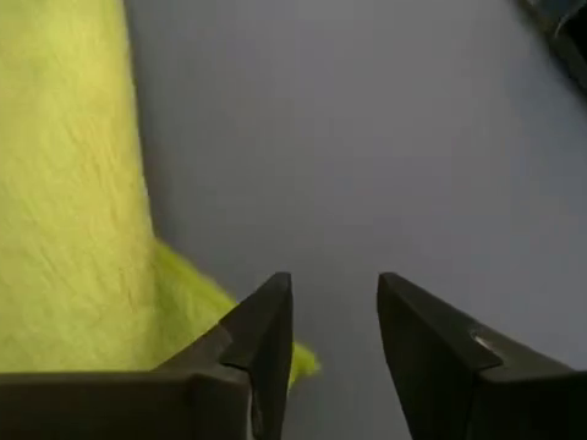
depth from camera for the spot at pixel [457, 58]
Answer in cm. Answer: 22 cm.
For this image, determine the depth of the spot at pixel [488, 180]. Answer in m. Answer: 0.18 m.
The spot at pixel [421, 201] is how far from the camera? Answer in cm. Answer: 17 cm.
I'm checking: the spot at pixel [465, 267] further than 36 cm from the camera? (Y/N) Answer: N.
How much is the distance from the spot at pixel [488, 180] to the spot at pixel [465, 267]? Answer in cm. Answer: 5 cm.
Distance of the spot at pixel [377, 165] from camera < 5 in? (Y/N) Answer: N.
